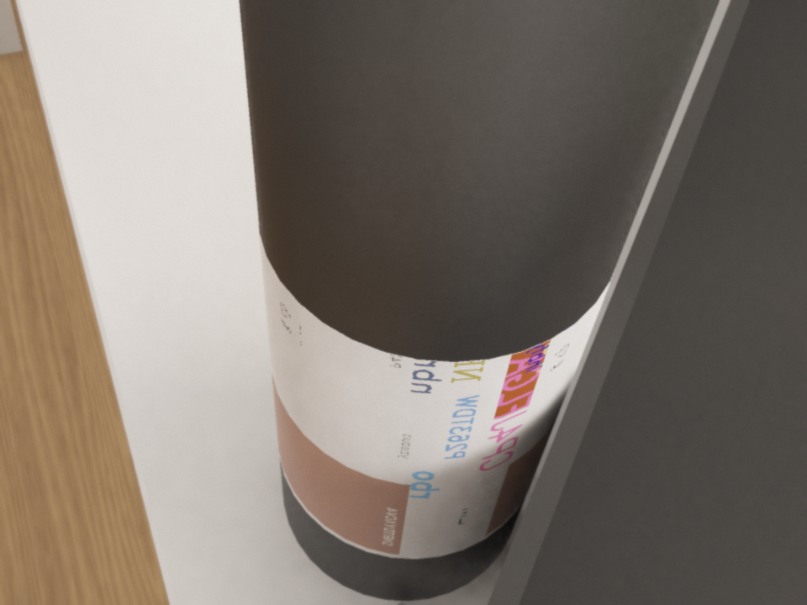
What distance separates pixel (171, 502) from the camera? 35.2 centimeters
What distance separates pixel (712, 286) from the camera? 42.2 centimeters
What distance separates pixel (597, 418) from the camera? 38.1 centimeters
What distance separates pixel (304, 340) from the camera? 22.8 centimeters
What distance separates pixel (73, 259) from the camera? 154.8 centimeters
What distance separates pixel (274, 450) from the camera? 36.7 centimeters
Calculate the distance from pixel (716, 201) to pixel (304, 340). 28.6 centimeters
